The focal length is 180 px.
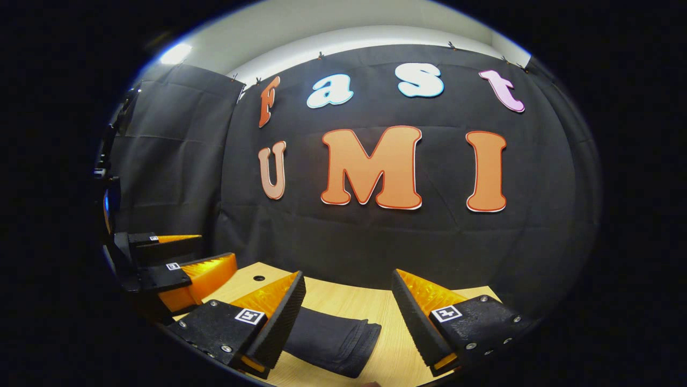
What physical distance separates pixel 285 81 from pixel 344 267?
1.17 m

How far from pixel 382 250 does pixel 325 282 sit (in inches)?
12.42

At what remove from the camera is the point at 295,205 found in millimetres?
742

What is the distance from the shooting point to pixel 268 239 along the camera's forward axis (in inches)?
32.93

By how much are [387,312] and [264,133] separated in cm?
110.2

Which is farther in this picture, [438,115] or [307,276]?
[307,276]

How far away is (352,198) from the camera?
24.32 inches

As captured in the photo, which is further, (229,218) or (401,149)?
(229,218)

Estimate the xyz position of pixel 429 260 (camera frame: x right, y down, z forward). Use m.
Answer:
(0.304, 0.251, 0.530)

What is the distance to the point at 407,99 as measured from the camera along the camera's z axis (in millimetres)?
520

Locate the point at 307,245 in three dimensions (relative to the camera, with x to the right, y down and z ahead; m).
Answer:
(-0.165, 0.237, 0.725)

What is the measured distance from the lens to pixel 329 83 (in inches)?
26.11

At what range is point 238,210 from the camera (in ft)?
2.86

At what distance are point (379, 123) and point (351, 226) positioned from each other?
445mm

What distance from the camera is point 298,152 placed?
0.72 metres

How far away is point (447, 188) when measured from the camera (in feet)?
1.59

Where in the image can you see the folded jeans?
[333,339]

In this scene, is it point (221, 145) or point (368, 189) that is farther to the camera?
point (221, 145)
